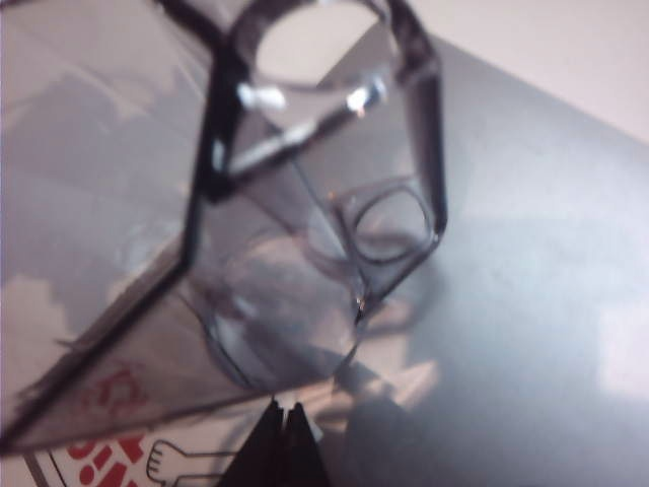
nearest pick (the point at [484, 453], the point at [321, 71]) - The point at [484, 453].
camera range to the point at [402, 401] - 139 mm.
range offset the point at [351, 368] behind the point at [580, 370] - 21 mm.
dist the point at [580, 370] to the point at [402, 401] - 50 mm.
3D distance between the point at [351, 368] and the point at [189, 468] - 65 mm.
